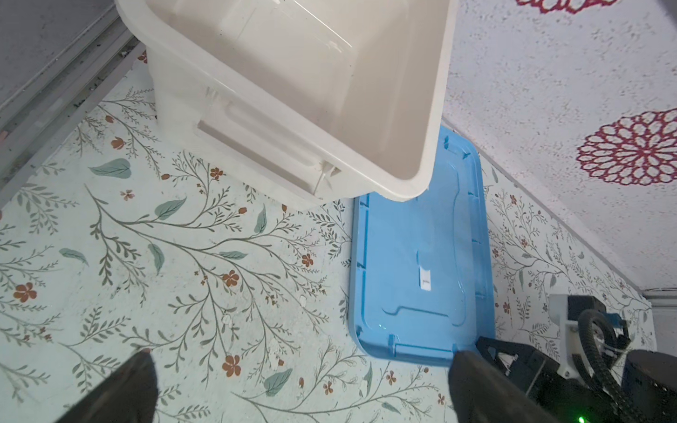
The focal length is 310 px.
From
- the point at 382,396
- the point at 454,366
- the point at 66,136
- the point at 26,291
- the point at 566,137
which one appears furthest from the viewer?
the point at 566,137

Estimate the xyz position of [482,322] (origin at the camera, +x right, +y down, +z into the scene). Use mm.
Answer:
(208, 150, 493)

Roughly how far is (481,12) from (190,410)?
1.865 feet

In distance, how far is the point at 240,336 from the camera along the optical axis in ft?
1.022

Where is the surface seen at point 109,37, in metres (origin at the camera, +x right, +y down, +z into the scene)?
(-0.263, -0.187, 0.324)

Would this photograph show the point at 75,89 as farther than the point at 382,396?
No

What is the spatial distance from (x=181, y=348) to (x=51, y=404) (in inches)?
3.73

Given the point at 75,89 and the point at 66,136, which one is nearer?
the point at 66,136

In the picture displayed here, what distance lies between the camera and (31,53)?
0.272 m

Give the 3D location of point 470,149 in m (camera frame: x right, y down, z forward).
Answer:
(0.225, -0.102, 0.565)

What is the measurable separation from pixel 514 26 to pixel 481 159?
0.705ft

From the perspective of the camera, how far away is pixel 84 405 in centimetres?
6.9

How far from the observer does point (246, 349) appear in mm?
312

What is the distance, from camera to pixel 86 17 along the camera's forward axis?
31.7cm

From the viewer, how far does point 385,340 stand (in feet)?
1.304

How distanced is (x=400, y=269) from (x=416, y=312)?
56 mm

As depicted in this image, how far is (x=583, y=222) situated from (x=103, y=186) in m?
0.886

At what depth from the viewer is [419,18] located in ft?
1.228

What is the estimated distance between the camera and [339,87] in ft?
1.503

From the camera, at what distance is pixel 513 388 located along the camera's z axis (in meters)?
0.081

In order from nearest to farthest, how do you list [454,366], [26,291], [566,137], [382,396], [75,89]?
[454,366], [26,291], [75,89], [382,396], [566,137]

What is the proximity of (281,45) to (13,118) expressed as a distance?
30.8 cm

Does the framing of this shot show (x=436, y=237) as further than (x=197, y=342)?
Yes
